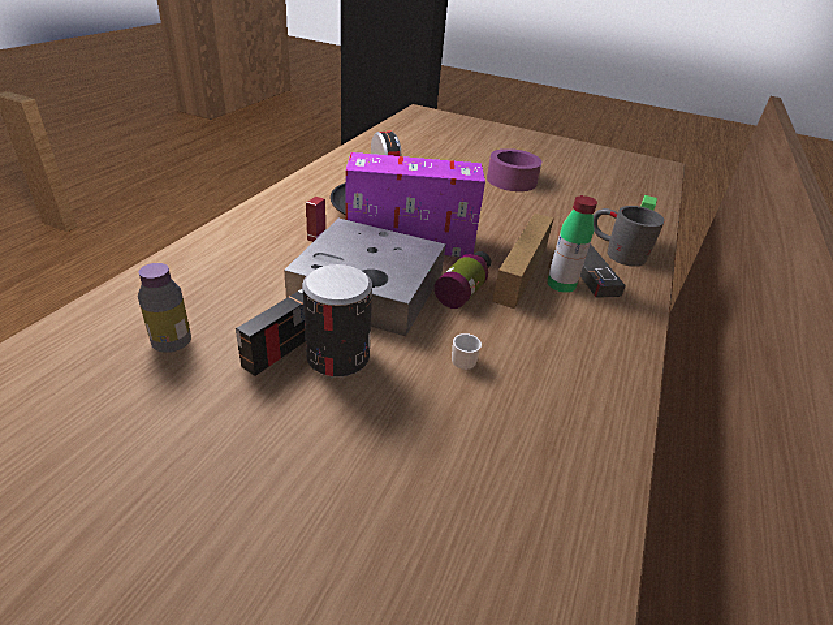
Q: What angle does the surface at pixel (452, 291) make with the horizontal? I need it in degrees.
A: 90
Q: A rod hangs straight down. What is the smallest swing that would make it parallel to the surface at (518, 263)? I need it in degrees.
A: 89
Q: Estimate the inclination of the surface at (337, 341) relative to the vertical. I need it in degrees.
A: 0
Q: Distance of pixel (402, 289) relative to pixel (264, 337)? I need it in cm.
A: 18.0
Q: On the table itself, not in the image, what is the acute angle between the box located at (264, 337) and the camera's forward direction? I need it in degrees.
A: 32
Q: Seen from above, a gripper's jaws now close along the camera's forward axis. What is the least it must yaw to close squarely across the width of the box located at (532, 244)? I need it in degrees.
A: 66
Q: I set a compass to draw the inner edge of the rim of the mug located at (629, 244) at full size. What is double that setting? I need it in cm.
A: 6.0
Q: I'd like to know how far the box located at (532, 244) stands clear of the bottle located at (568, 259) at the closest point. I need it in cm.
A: 2.4
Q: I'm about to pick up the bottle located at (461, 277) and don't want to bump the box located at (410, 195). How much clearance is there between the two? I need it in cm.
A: 3.9
